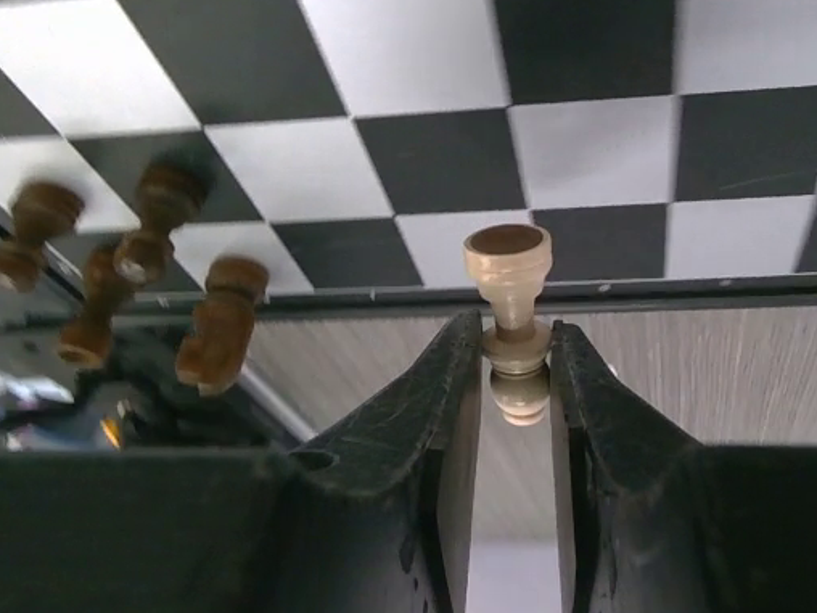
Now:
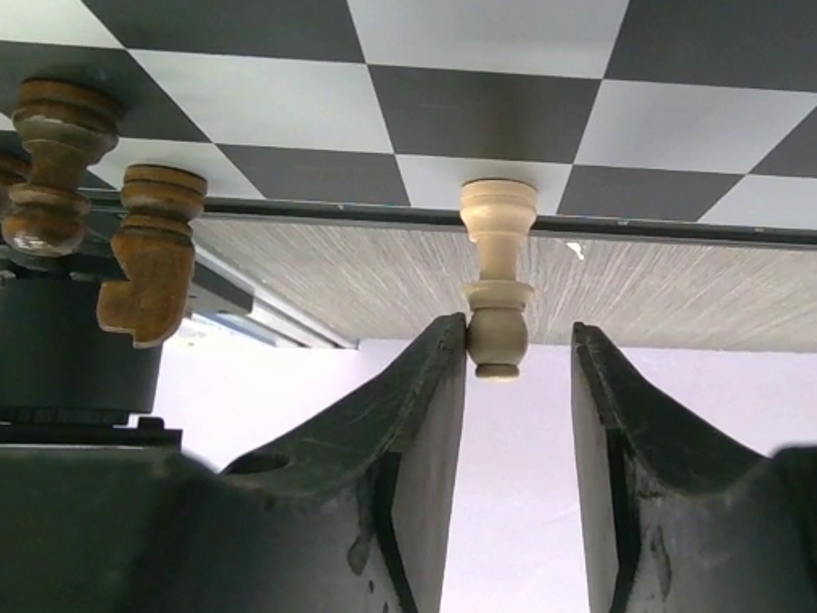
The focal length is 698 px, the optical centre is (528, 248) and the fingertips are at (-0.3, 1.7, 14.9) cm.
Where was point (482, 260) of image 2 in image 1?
[497, 316]
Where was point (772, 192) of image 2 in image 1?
[709, 225]
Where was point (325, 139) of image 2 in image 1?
[343, 205]
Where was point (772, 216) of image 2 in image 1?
[727, 261]
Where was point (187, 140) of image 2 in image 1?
[249, 221]
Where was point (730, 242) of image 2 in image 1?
[709, 301]
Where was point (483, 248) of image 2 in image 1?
[496, 304]
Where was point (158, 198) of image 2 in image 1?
[230, 278]
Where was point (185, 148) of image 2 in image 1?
[249, 232]
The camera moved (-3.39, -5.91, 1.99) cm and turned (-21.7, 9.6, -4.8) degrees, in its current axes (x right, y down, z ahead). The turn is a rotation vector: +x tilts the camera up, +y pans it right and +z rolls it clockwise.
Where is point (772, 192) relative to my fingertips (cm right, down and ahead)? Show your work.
In image 1: (709, 225)
Lens distortion: small
With the camera's turn undone = (709, 225) rotated by (21.7, -9.6, 4.8) degrees = (610, -40)
Shift in y = -40 - 192 = -232 px
Pixels from centre = -40 - 248 = -288 px
Depth = (focal length * move down - pixels from centre * move ahead) / shift = (698 * (-5.91) - (-288) * 1.99) / (-232) = (-4125.18 - (-573.12)) / (-232) = -3552.06 / (-232) = 15.3 cm
Right of the camera = (x - centre x) * depth / focal length = (772 - 528) * 15.3 / 698 = 5.3 cm
Down from the camera = (y - centre y) * depth / focal length = (192 - 248) * 15.3 / 698 = -1.2 cm
Offset = (right, down, depth) - fingertips = (5.3, -1.2, 15.3) - (-0.3, 1.7, 14.9) = (5.6, -2.9, 0.4) cm
Between the fingers? no
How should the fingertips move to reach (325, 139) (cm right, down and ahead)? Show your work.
In image 1: (343, 205)
Lens distortion: small
With the camera's turn undone = (343, 205) rotated by (21.7, -9.6, 4.8) degrees = (198, -119)
Shift in y = -119 - 139 = -258 px
Pixels from centre = -119 - 248 = -367 px
Depth = (focal length * move down - pixels from centre * move ahead) / shift = (698 * (-5.91) - (-367) * 1.99) / (-258) = (-4125.18 - (-730.33)) / (-258) = -3394.85 / (-258) = 13.2 cm
Right of the camera = (x - centre x) * depth / focal length = (325 - 528) * 13.2 / 698 = -3.8 cm
Down from the camera = (y - centre y) * depth / focal length = (139 - 248) * 13.2 / 698 = -2.1 cm
Offset = (right, down, depth) - fingertips = (-3.8, -2.1, 13.2) - (-0.3, 1.7, 14.9) = (-3.5, -3.8, -1.7) cm
Between the fingers? no
